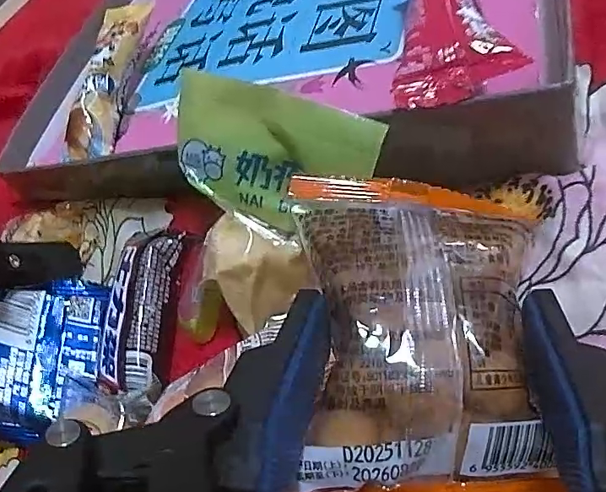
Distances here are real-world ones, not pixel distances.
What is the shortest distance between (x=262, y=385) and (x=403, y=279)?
4.1 centimetres

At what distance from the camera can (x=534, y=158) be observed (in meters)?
0.14

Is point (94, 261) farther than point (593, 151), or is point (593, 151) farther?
point (94, 261)

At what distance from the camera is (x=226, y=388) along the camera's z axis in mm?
90

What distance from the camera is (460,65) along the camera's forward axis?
0.13 m

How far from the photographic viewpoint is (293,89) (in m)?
0.22

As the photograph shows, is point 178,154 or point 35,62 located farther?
point 35,62

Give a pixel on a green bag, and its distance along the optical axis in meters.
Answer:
[264, 143], 0.160 meters

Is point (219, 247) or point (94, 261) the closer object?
point (219, 247)

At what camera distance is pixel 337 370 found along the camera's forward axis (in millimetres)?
110

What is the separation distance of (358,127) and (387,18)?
0.10 meters

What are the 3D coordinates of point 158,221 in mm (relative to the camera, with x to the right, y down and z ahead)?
(-62, -9, 215)

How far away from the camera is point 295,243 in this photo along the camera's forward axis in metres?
0.15

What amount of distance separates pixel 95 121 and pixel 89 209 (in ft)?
0.15

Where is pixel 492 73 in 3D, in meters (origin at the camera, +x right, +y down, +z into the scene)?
(0.049, -0.045, 0.125)

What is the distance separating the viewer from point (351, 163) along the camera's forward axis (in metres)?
0.15

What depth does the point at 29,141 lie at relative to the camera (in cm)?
28.9

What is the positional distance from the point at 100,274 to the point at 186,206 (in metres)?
0.06

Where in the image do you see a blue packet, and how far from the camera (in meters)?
(29,363), 0.178 meters
